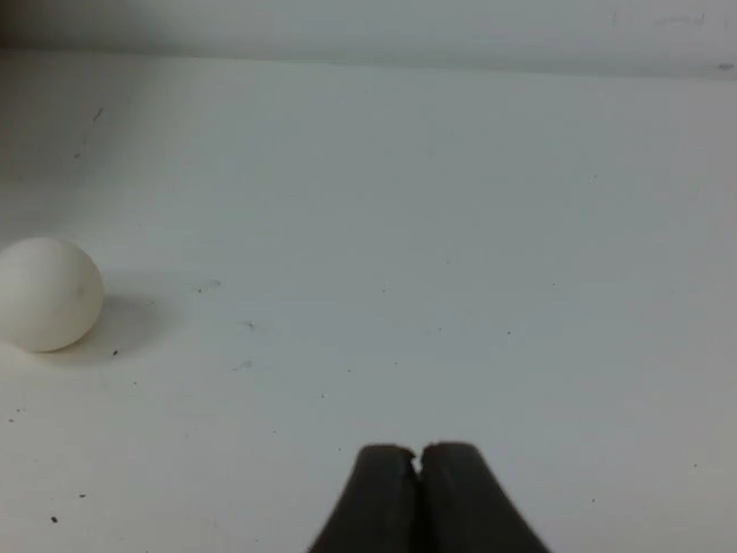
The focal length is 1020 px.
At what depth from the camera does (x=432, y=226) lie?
1.460 ft

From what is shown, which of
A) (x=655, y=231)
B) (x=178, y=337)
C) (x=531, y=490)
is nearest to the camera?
(x=531, y=490)

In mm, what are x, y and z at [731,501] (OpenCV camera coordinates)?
(114, 70, 322)

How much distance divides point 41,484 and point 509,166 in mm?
265

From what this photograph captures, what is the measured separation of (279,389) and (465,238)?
12.1 centimetres

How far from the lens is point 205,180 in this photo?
47.0cm

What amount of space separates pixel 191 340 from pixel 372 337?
2.62 inches

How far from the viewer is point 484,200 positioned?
46.2 centimetres

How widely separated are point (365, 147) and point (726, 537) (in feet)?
0.86

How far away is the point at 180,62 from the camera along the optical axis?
0.57 m

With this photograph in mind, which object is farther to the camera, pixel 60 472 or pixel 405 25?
pixel 405 25

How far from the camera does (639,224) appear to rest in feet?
1.48

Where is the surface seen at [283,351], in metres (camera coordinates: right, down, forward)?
(-0.031, 0.027, 0.375)

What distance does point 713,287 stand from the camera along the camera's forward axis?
1.360 feet

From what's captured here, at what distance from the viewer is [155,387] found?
35.7 centimetres

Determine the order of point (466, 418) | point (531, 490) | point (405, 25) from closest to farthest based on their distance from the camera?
1. point (531, 490)
2. point (466, 418)
3. point (405, 25)

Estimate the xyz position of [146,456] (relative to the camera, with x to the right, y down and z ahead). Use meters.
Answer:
(-0.071, 0.057, 0.331)

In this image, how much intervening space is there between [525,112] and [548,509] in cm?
27.2

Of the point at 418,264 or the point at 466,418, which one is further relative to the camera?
the point at 418,264

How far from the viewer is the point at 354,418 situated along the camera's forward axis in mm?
347

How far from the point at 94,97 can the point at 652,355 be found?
0.32 metres

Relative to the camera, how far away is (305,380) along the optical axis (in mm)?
361
